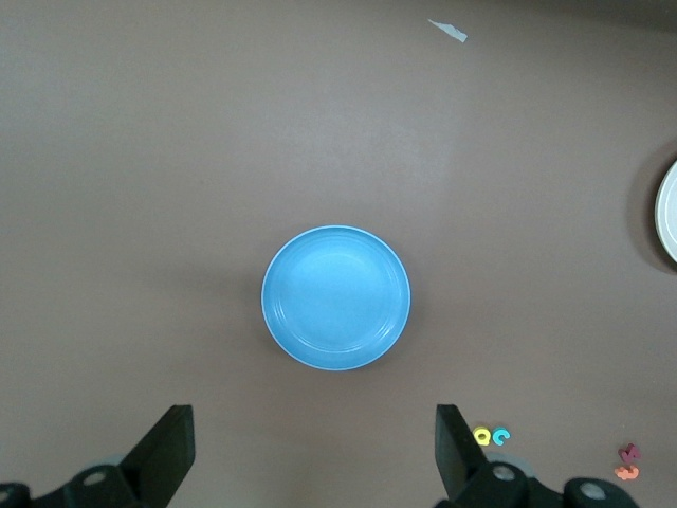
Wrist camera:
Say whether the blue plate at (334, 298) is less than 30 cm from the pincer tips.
nope
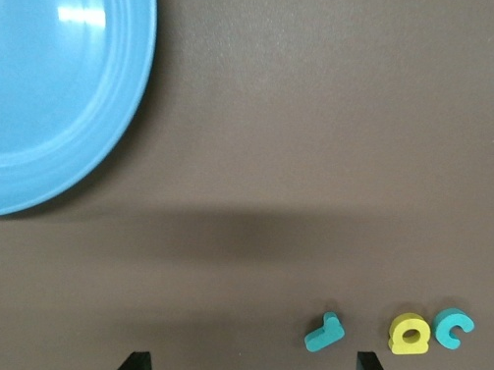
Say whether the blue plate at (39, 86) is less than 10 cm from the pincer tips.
nope
